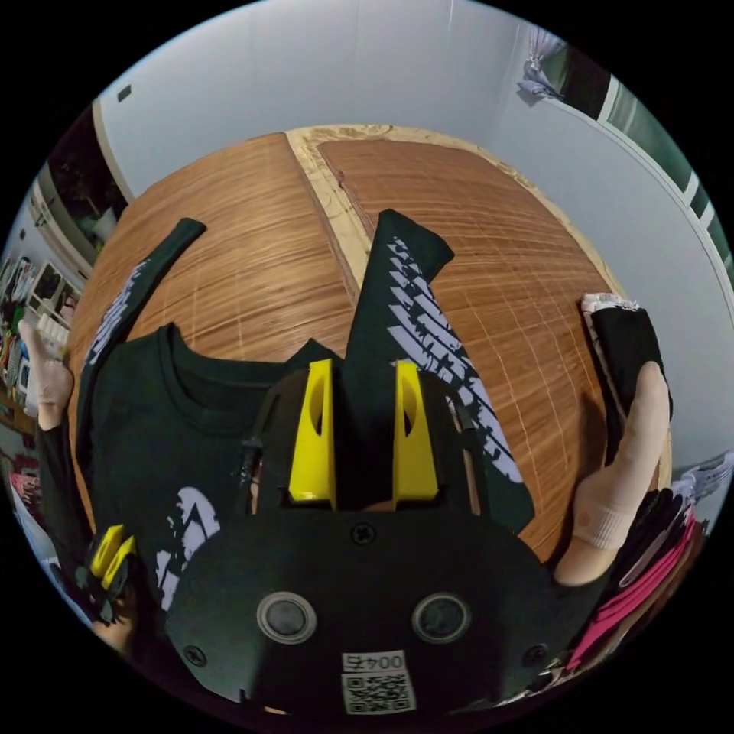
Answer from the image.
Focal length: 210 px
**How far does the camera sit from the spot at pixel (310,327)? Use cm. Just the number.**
23.7

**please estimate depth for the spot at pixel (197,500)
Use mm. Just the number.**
166

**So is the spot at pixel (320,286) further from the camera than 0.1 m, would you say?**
yes

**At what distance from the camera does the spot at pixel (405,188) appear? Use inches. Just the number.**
14.0

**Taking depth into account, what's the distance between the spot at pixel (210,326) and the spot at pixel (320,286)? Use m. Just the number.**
0.156

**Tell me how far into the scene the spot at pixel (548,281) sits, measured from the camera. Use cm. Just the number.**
30.8

